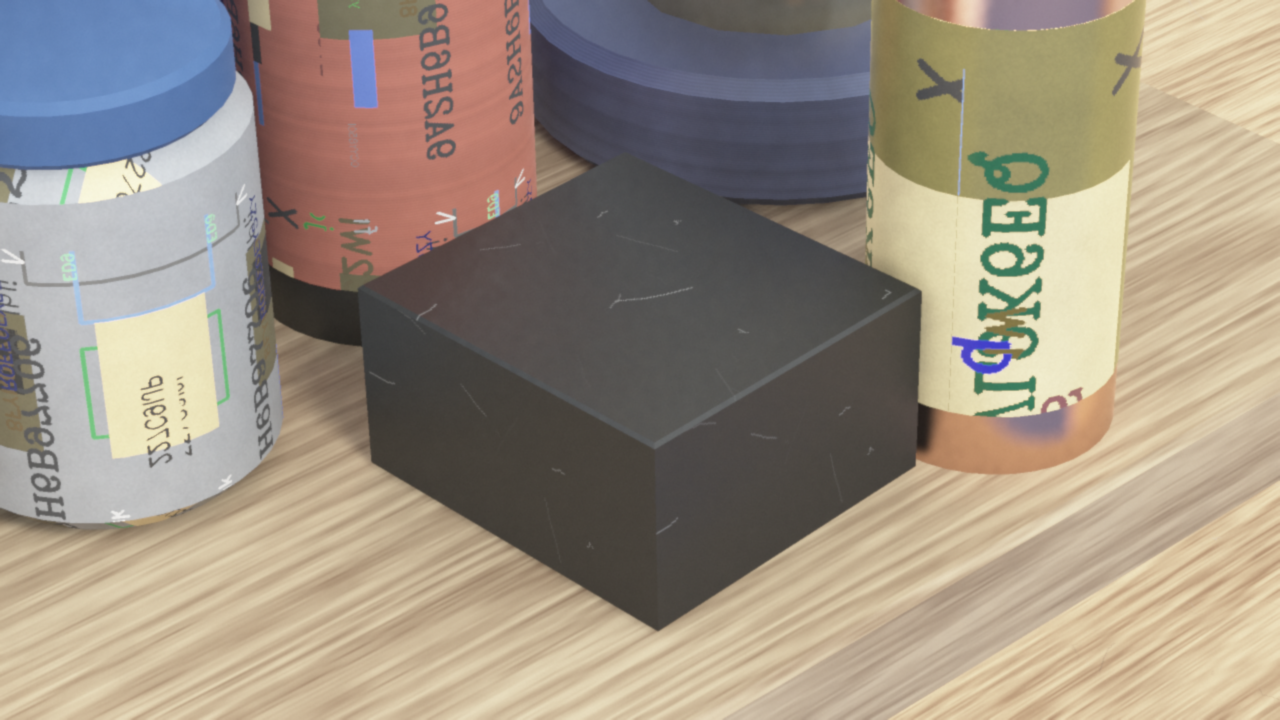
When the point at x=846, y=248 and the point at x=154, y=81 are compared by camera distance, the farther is the point at x=846, y=248.
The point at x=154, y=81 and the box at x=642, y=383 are 0.113 meters apart.
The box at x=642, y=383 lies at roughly 0.618 meters from the camera.
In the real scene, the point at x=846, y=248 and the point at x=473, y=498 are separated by 0.141 meters, point to point.
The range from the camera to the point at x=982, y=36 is 0.613 meters.
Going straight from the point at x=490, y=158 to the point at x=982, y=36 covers 0.136 meters.
